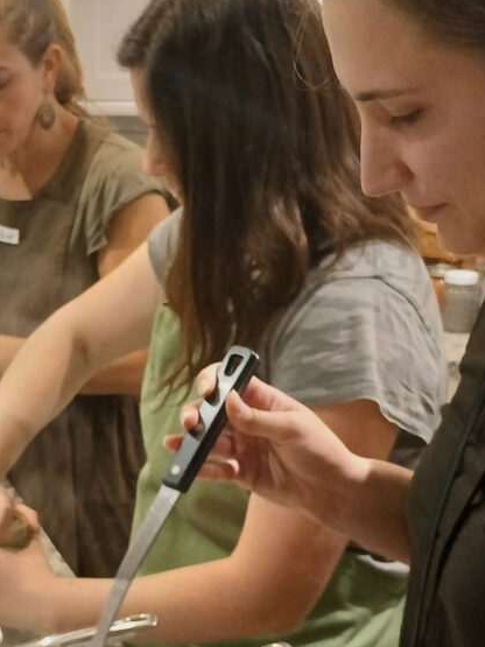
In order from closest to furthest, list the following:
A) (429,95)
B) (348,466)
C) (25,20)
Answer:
1. (429,95)
2. (348,466)
3. (25,20)

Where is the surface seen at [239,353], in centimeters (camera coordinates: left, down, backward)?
(0, 3, -95)

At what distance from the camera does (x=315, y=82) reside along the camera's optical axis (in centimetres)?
120

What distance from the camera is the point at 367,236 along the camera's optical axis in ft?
4.02

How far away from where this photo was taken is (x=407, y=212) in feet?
4.16

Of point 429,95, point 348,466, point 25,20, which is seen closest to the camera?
point 429,95

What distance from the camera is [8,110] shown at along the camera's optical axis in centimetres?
175

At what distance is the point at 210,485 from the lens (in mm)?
1336

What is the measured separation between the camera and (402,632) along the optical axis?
2.83ft

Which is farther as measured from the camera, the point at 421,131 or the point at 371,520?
the point at 371,520

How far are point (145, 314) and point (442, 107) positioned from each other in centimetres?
88

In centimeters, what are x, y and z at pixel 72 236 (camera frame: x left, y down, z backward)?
(27, -14, -179)

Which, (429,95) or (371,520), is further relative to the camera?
(371,520)

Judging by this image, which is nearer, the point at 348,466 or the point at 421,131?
the point at 421,131

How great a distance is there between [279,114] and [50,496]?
801 millimetres

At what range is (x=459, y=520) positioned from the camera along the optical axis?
77 centimetres

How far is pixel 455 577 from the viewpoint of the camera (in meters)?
0.75

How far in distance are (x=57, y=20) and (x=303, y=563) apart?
0.99 metres

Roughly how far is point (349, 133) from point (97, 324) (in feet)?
1.59

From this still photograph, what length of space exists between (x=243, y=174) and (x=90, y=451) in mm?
697

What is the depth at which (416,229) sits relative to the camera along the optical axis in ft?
4.31

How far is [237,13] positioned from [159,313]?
17.1 inches

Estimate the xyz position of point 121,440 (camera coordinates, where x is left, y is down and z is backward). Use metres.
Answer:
(0.19, 0.19, -1.80)
